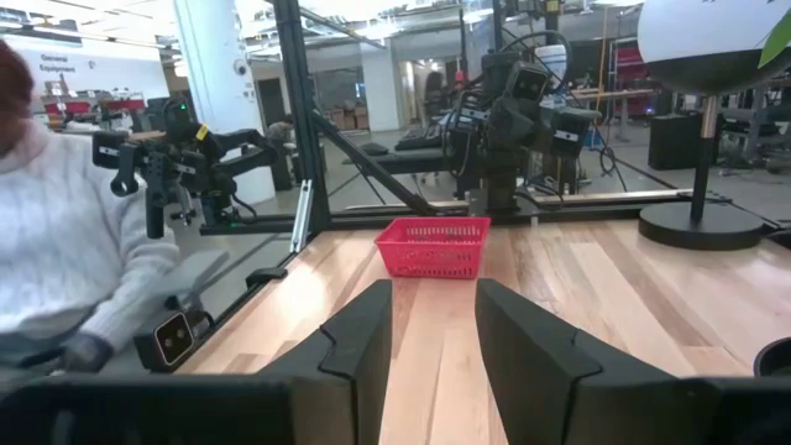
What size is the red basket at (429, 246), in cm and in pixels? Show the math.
True size ≈ 14.2 cm
Opposite edges: (378, 247), (482, 247)
Apparent size = 482 - 378 = 104 px
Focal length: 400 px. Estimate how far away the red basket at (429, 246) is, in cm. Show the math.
Depth = focal length * true size / apparent size = 400 * 14.2 / 104 = 54.6 cm
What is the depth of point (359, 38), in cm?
435.0
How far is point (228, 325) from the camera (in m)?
0.50
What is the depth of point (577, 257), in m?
0.58
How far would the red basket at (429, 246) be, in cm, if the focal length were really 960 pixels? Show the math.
Depth = focal length * true size / apparent size = 960 * 14.2 / 104 = 131.1 cm
